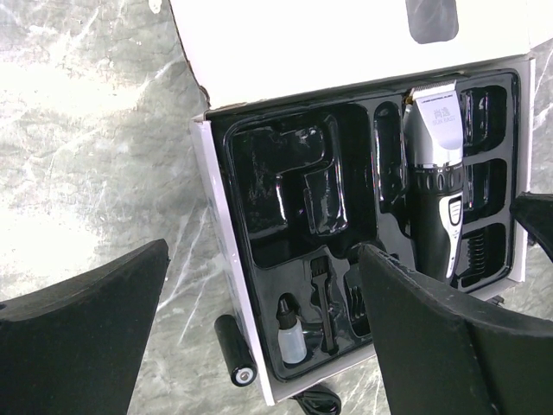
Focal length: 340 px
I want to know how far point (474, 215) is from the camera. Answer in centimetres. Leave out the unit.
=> 30.0
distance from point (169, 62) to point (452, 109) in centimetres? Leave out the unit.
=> 20.2
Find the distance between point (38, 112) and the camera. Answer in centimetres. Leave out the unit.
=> 20.6
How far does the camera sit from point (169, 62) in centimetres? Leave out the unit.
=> 22.6
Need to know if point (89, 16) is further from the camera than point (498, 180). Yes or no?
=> No
